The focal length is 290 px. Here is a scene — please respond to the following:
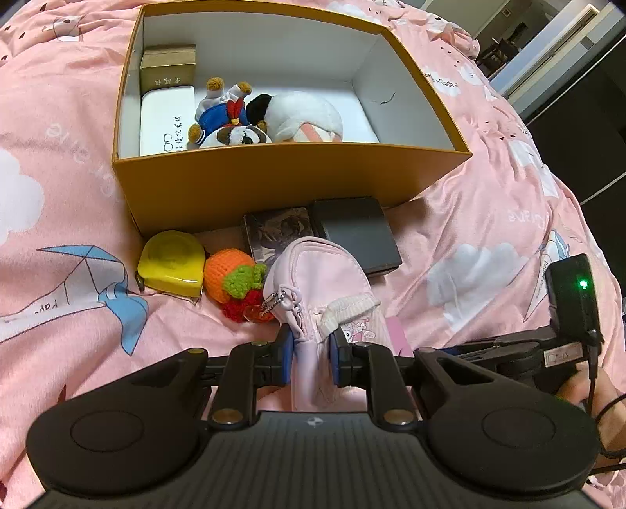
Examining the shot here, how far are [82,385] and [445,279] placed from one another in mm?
327

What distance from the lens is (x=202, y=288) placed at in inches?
8.49

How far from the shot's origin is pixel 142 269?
187 millimetres

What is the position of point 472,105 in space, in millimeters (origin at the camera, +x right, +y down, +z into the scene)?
(421, -414, 606)

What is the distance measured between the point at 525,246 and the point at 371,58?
0.32 metres

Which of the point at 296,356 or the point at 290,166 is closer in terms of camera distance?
the point at 296,356

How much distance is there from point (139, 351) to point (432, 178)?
294 mm

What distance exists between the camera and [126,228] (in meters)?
0.19

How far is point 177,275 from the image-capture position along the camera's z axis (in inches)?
7.71

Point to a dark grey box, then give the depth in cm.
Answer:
(356, 231), 25.5 cm

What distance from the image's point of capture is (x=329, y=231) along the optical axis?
24.3cm

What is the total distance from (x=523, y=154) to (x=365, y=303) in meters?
0.50

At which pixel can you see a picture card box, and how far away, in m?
(277,231), 0.240 m

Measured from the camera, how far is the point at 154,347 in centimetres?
15.4

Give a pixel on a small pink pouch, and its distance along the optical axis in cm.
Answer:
(321,282), 15.8 cm

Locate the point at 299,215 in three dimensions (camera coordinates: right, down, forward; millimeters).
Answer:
(-13, -40, 250)

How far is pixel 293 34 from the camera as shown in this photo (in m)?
0.27

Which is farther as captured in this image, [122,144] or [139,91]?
[139,91]

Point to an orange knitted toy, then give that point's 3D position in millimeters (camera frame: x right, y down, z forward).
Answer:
(234, 278), at (-54, 11, 192)

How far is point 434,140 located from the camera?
0.28 metres

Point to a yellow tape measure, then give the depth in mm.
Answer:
(171, 260), 201 mm

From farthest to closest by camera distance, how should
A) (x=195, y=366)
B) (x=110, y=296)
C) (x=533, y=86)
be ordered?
(x=533, y=86), (x=110, y=296), (x=195, y=366)

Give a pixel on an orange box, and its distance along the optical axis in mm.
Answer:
[289,176], 198 mm
